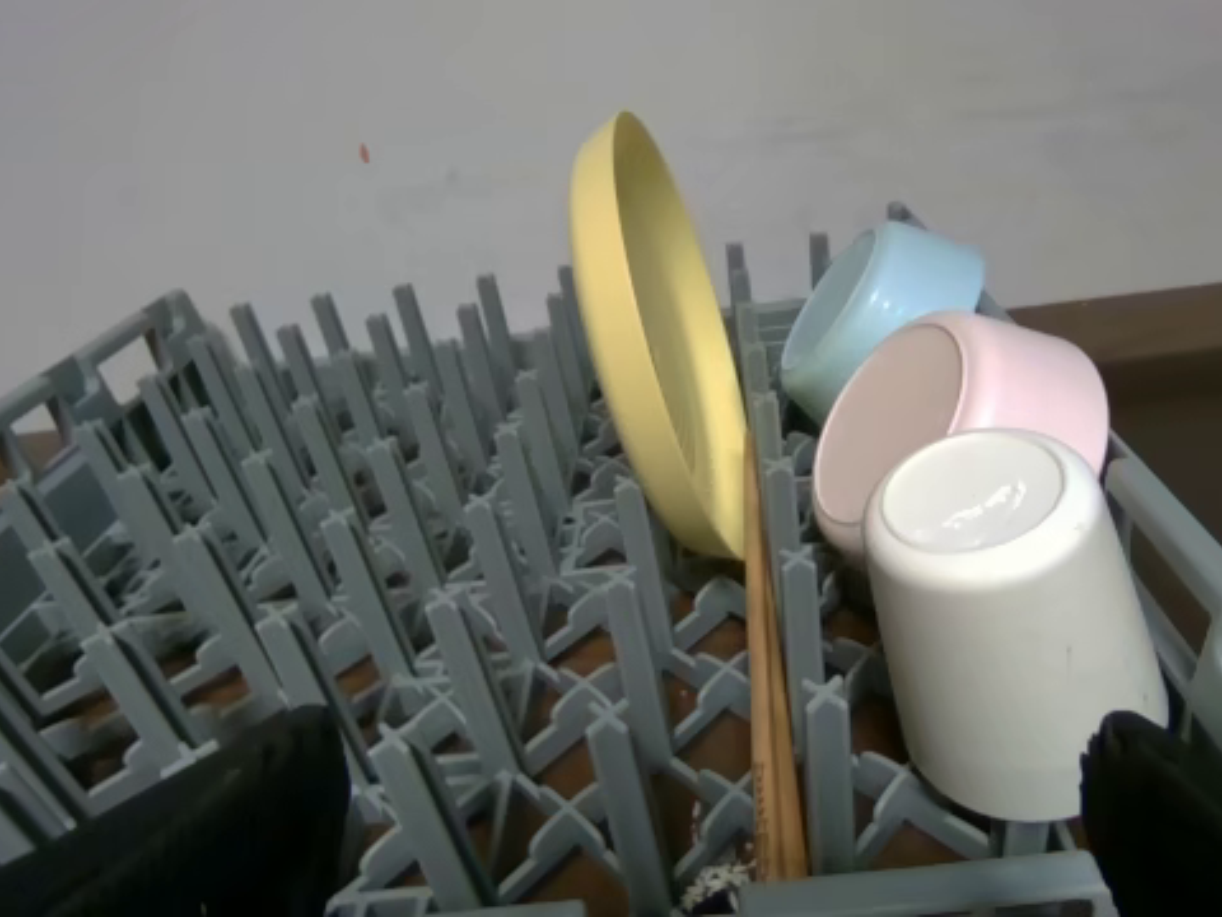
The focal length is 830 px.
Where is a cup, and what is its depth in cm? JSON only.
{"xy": [1006, 607], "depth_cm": 18.4}
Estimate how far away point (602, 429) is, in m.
0.484
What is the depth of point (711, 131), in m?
0.546
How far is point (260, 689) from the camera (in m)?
0.329
